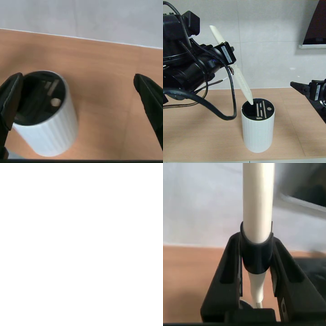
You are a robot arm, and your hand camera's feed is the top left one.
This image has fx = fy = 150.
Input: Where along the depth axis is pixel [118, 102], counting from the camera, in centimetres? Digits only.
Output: 53.4
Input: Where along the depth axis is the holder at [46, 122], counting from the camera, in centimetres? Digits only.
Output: 28.3
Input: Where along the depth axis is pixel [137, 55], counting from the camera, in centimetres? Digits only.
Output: 66.5
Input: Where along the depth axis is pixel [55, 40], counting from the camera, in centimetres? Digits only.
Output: 79.6
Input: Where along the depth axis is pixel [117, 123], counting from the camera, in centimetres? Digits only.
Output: 48.1
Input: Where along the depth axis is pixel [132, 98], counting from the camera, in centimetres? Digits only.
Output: 53.9
